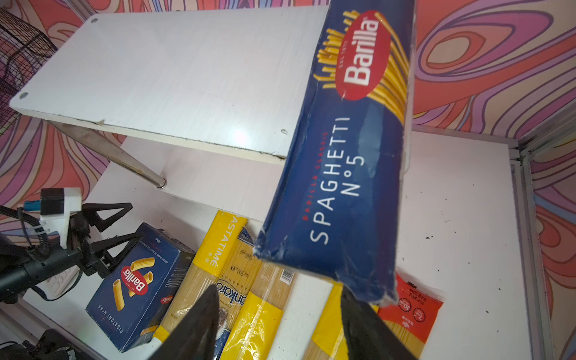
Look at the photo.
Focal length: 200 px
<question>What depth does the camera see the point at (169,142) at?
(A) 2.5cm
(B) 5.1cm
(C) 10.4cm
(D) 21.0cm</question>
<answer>D</answer>
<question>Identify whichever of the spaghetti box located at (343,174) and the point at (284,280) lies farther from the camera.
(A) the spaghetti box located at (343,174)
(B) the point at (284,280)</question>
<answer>B</answer>
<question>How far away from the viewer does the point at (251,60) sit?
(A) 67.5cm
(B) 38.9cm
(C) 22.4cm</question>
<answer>C</answer>
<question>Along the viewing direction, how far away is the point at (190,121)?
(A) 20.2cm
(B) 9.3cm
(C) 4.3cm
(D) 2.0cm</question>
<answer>A</answer>
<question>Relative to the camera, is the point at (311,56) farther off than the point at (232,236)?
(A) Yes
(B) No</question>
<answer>B</answer>
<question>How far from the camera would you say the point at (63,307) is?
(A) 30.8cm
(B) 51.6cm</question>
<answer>B</answer>
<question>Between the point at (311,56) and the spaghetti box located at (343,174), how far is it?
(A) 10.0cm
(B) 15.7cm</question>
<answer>B</answer>
